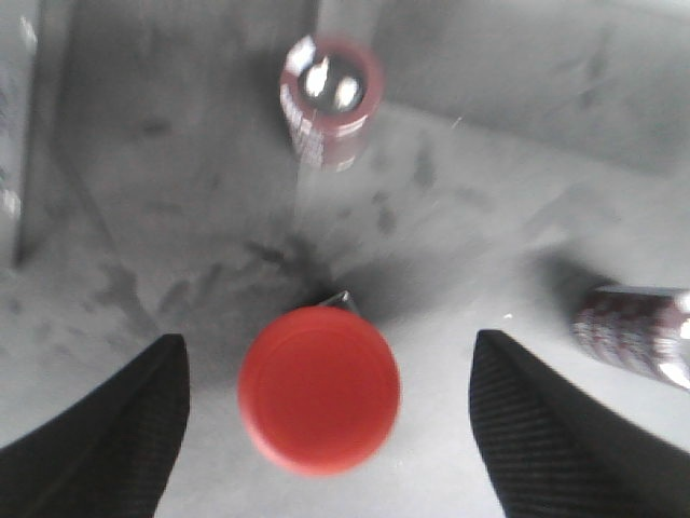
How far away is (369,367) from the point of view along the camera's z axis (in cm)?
12.7

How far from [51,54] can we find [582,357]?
236 mm

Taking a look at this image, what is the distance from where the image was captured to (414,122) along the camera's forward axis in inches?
8.31

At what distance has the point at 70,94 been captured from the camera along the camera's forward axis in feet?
0.685

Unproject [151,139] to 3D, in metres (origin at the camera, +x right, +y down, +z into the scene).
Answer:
(-0.071, -0.037, 0.208)

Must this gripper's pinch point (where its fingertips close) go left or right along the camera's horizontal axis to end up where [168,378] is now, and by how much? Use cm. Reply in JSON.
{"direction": "left", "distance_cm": 3.2}

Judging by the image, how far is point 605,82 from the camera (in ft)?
0.702

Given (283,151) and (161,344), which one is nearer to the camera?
(161,344)

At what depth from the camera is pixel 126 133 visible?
208mm

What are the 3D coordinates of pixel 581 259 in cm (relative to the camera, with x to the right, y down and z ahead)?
(9.5, 0.9, 20.6)

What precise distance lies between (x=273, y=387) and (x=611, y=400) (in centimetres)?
14.3

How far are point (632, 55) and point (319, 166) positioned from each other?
0.436 ft

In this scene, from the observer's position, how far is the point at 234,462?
198 mm

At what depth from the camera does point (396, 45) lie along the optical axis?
214 mm

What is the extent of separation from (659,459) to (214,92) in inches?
7.35

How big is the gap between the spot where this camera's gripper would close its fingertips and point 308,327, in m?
0.013

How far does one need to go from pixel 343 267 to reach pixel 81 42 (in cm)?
13.5

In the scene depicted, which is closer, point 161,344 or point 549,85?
point 161,344

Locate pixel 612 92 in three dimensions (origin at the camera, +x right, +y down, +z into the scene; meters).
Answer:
(0.111, -0.057, 0.214)

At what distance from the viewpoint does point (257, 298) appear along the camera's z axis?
8.01 inches

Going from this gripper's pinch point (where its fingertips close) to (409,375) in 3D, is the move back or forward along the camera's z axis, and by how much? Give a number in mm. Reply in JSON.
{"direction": "forward", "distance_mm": 82}

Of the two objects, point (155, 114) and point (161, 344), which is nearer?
point (161, 344)

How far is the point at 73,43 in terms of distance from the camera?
21.1 cm

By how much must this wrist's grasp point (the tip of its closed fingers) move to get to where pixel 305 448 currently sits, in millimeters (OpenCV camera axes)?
(-7, 19, 4)

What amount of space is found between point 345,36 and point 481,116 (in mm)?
63
